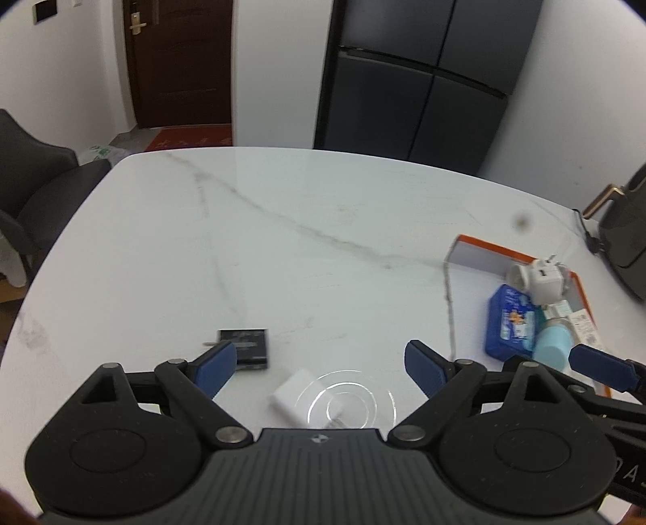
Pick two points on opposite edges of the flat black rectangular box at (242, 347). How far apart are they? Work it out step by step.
Real size ≈ 3.6 cm
Endpoints: (242, 329), (243, 370)
Apparent size = √((243 - 242)² + (370 - 329)²) = 41 px
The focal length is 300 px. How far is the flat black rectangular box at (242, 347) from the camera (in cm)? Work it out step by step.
Depth = focal length · real size / apparent size = 300 · 3.6 / 41 = 26.3 cm
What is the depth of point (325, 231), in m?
0.383
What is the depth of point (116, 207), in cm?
36.9
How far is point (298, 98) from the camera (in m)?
1.056
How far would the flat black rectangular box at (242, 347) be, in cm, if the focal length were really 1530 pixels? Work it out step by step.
Depth = focal length · real size / apparent size = 1530 · 3.6 / 41 = 134.3 cm
